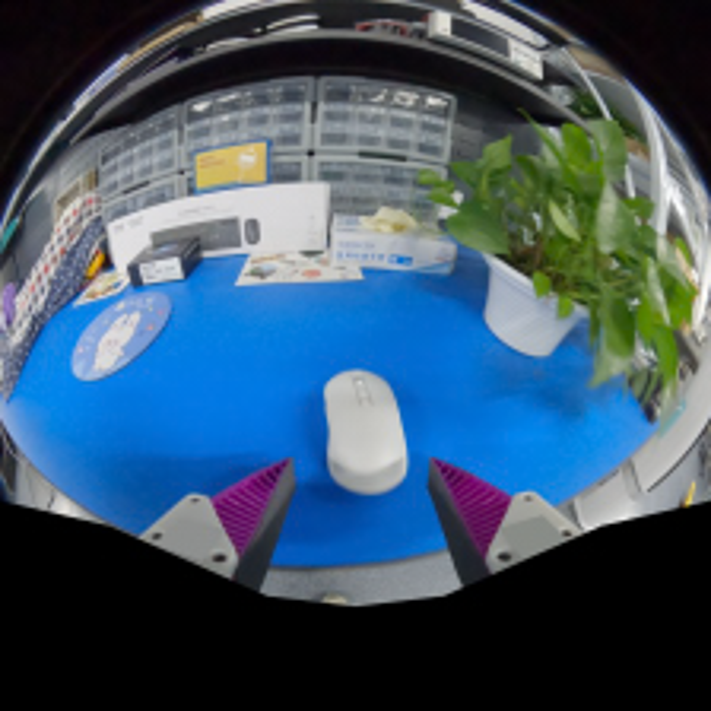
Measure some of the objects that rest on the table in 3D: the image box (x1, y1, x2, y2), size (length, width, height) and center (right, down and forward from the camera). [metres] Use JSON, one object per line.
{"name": "white computer mouse", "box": [324, 371, 406, 495], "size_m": [0.108, 0.058, 0.035], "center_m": [0.006, 0.060, 0.220]}

